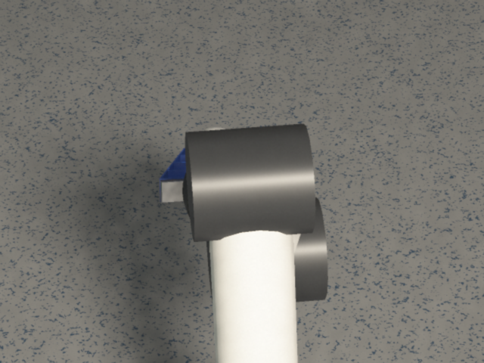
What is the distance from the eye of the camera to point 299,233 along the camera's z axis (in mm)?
1212

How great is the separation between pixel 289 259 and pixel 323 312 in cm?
50.5

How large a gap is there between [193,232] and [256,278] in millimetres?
51

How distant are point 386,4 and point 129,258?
58.8 centimetres

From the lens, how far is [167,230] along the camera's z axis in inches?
72.32

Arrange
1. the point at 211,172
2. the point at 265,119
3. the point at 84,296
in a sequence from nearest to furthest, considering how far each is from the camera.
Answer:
the point at 211,172, the point at 84,296, the point at 265,119

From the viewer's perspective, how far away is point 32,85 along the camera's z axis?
2084 millimetres

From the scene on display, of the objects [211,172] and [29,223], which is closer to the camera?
[211,172]

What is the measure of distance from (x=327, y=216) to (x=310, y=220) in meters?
0.658

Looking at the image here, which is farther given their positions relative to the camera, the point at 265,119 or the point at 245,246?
the point at 265,119

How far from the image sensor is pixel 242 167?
1180mm

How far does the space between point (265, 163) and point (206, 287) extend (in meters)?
0.587

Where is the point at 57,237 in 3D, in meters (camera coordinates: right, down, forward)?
(-0.181, 0.055, 1.830)

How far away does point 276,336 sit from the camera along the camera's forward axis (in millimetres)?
1229

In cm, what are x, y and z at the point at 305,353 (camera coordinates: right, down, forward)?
(5.7, 15.4, 166.8)

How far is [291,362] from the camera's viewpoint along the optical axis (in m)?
1.247

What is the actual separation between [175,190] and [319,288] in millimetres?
201

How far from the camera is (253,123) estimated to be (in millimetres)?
2004

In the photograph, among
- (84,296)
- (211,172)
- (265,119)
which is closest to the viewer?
(211,172)

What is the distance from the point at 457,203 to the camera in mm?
1866

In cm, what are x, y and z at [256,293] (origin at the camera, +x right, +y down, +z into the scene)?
(1.0, 7.3, 121.4)

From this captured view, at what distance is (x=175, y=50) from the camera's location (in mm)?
2145
